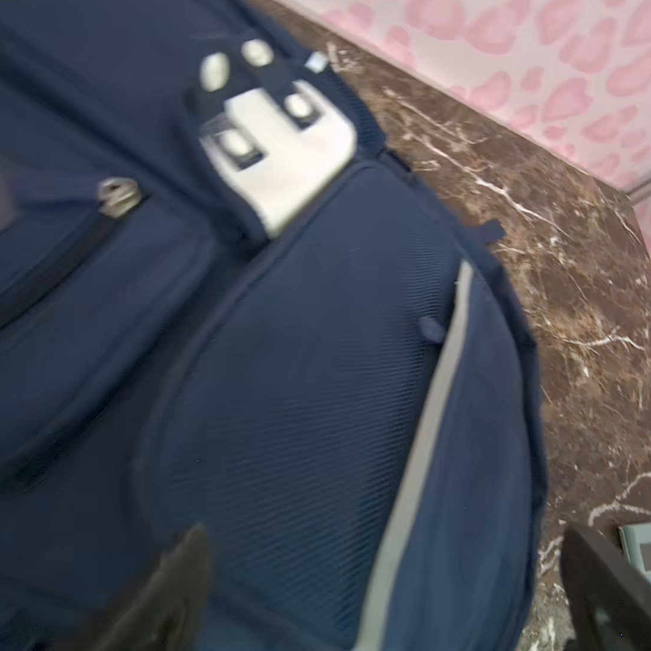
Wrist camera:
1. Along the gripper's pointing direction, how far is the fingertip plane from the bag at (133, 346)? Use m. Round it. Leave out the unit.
0.07
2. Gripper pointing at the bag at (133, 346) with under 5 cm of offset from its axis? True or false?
False.
